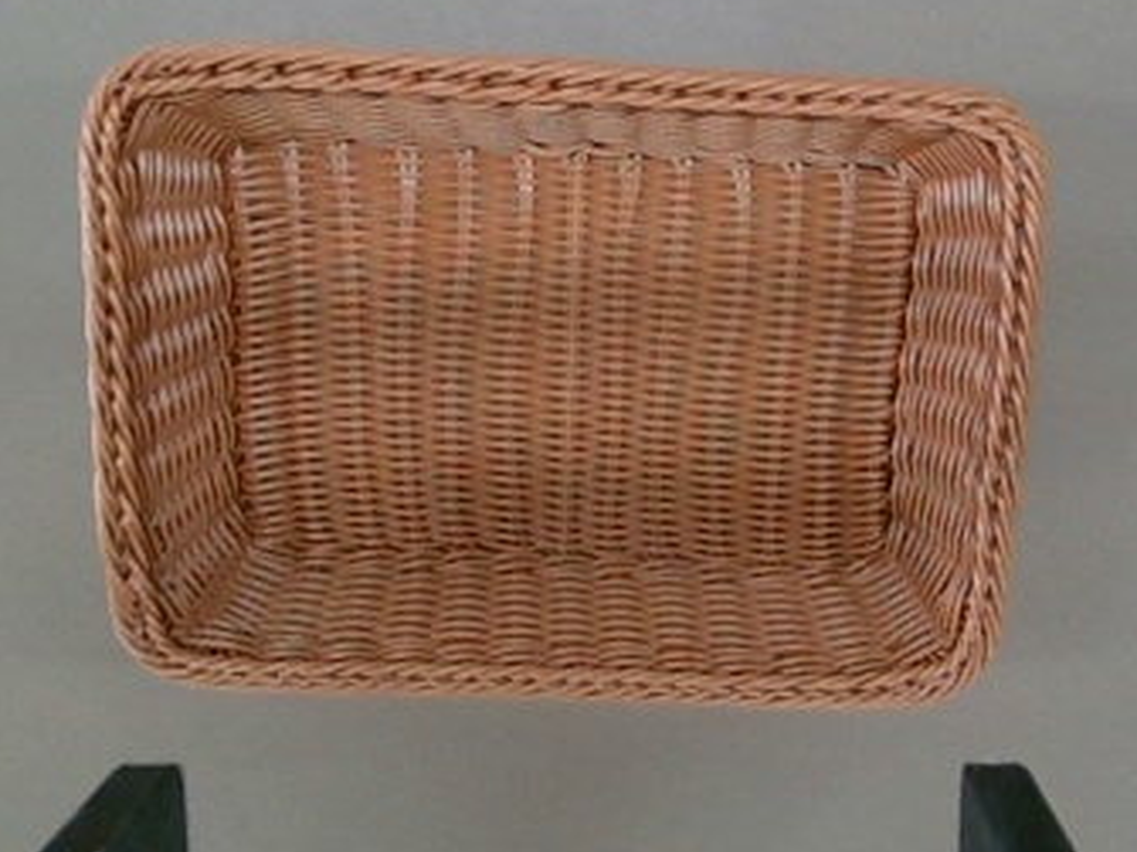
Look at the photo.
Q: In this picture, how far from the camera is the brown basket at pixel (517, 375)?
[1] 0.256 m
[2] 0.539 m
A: [2]
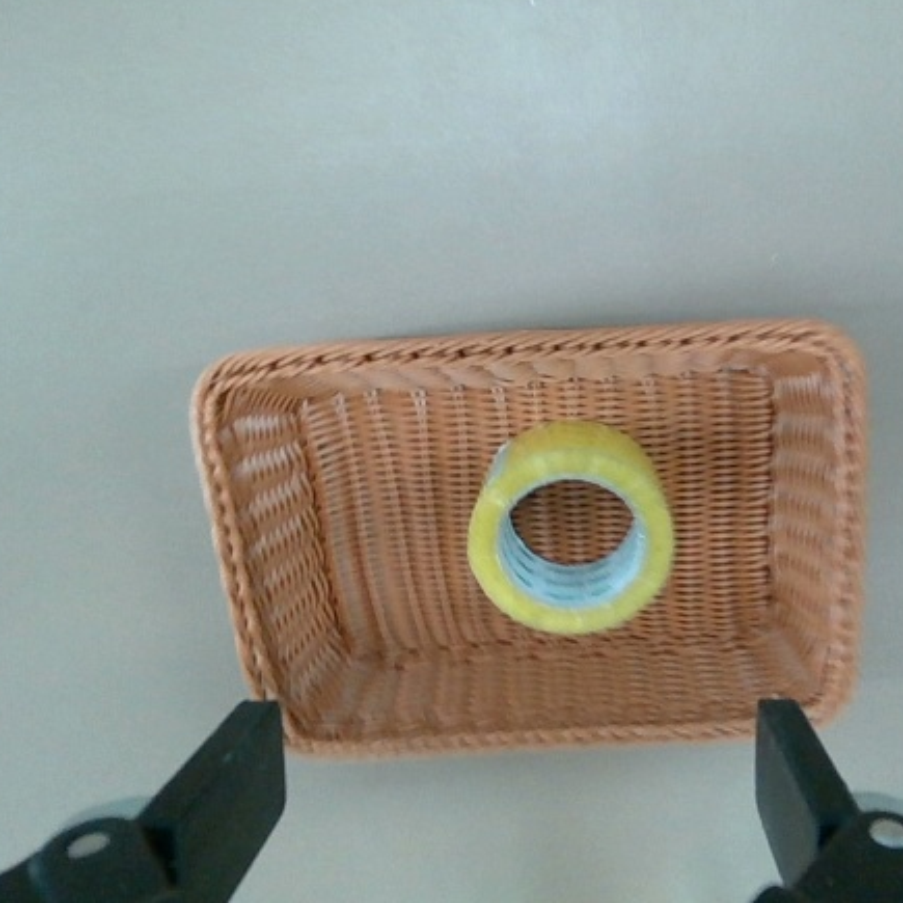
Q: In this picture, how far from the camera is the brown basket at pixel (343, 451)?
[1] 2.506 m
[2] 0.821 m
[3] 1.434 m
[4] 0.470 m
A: [4]
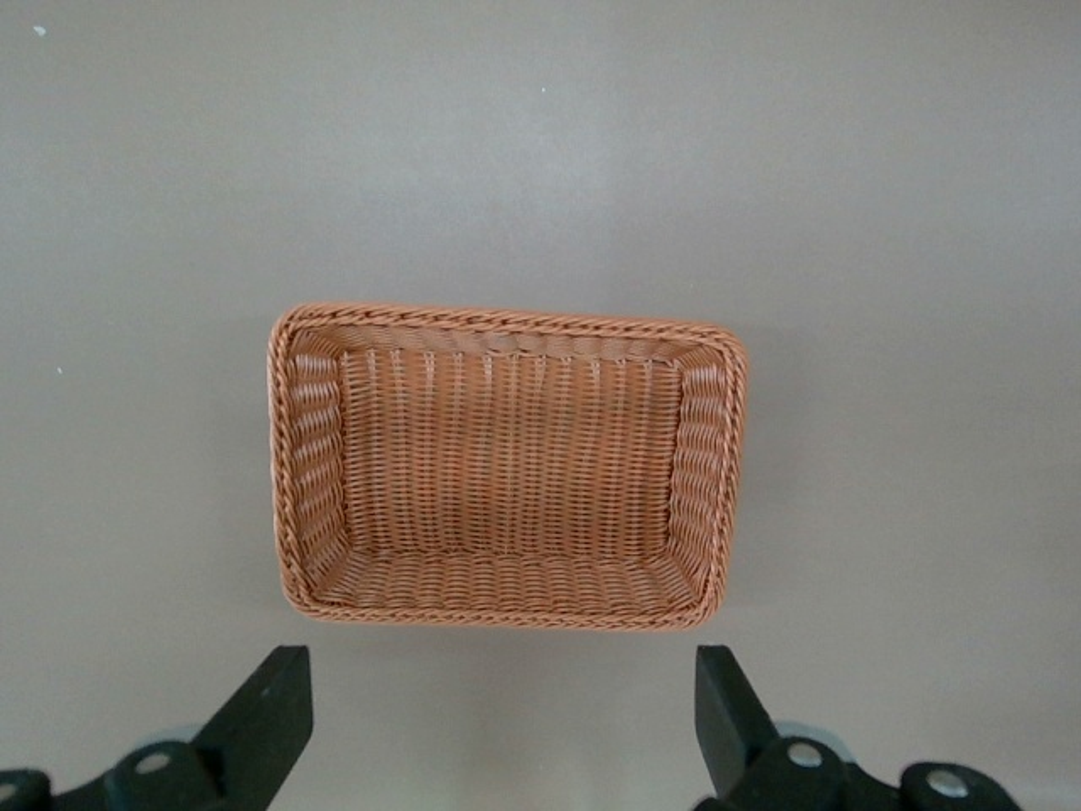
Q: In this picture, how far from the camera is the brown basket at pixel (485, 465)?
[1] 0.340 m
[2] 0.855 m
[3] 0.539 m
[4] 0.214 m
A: [3]
